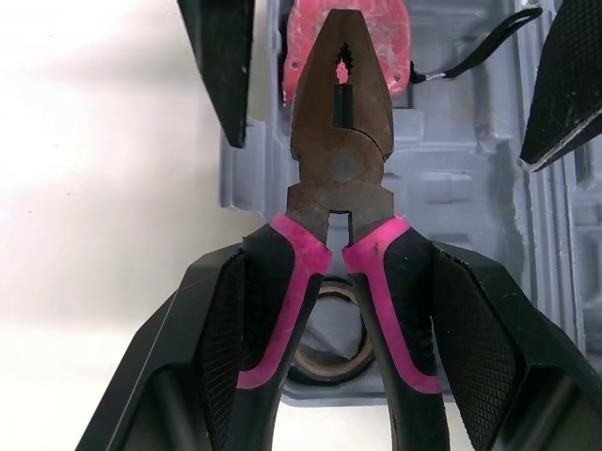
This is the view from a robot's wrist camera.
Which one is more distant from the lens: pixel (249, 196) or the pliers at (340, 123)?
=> pixel (249, 196)
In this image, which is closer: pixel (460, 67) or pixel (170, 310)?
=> pixel (170, 310)
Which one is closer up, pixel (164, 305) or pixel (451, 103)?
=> pixel (164, 305)
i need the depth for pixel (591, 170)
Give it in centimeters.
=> 17.1cm
